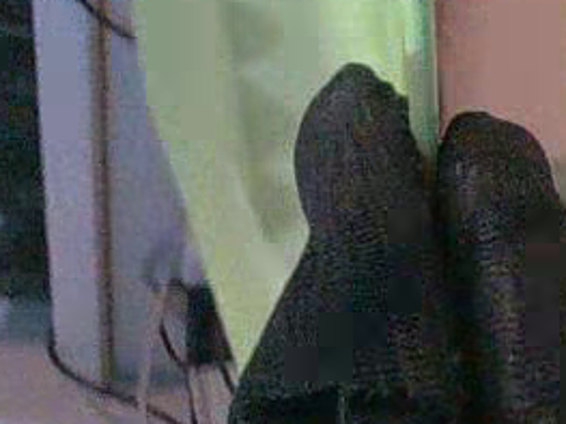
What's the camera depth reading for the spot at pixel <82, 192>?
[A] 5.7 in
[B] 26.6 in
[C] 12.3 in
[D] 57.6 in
B
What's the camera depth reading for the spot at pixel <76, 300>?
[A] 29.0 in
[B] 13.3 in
A
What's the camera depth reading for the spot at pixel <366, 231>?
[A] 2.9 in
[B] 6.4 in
A
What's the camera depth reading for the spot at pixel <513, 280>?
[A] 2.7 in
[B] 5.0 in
A
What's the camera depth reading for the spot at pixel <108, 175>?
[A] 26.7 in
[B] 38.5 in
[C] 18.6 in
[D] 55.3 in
A
